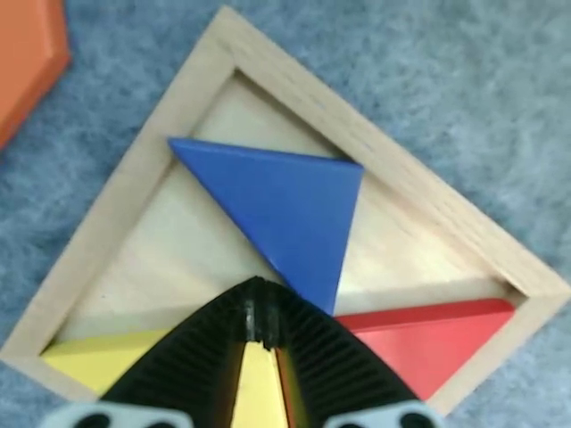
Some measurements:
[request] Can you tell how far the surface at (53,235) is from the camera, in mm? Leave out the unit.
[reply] 108
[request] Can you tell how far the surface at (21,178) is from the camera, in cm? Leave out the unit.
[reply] 10.2
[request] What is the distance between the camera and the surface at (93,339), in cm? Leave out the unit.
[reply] 12.2
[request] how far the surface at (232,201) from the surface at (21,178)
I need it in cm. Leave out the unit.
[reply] 5.3
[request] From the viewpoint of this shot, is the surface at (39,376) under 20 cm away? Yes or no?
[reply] Yes.
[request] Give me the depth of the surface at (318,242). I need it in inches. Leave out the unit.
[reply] 4.3
